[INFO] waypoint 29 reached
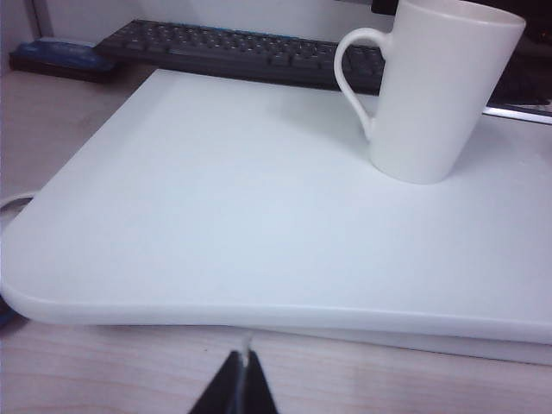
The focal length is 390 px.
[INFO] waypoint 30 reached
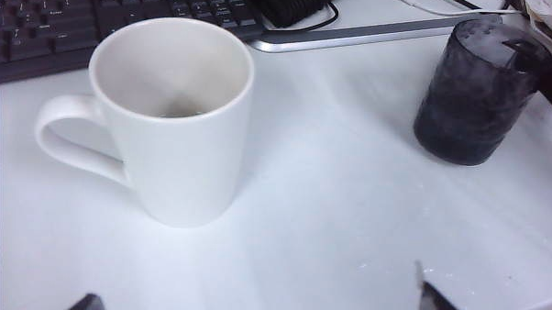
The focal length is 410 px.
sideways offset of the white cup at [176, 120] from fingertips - 5 centimeters to the left
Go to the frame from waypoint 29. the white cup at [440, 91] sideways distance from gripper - 11 centimeters to the right
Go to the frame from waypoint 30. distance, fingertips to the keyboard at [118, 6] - 38 centimeters
